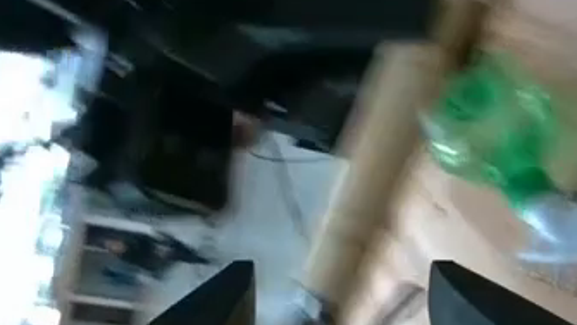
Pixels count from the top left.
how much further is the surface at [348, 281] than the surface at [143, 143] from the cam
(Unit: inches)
Depth difference is 18.3in.
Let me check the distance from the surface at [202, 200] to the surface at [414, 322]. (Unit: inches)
About 14.7in apart.
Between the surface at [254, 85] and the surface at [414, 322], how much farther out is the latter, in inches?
12.2in.
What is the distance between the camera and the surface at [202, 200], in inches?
Roughly 8.4in from the viewpoint.
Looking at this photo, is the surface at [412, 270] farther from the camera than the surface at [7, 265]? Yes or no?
No
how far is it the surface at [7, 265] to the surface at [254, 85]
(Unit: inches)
Estimated: 177.1in.
